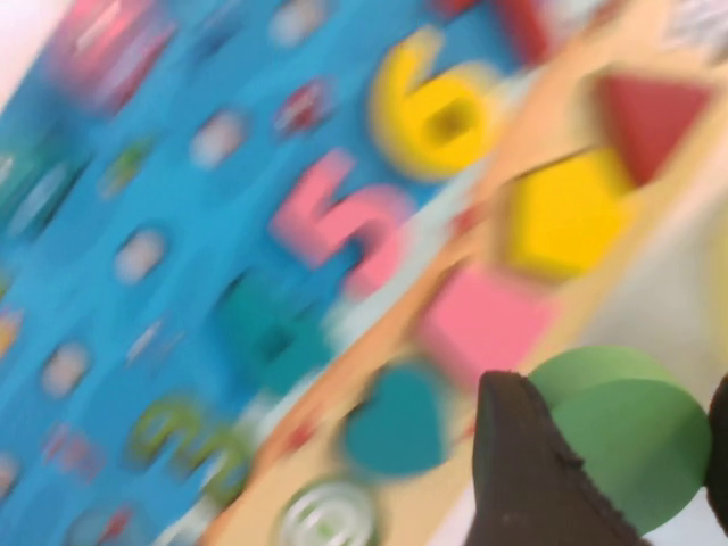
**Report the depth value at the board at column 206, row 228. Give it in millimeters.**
Roughly 213 mm.

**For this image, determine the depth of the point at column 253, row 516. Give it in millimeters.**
Roughly 225 mm.

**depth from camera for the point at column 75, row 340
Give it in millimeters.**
Roughly 215 mm.

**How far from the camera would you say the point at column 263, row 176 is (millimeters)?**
Roughly 212 mm.

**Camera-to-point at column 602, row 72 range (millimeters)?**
Roughly 211 mm.

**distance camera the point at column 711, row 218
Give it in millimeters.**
Roughly 218 mm.

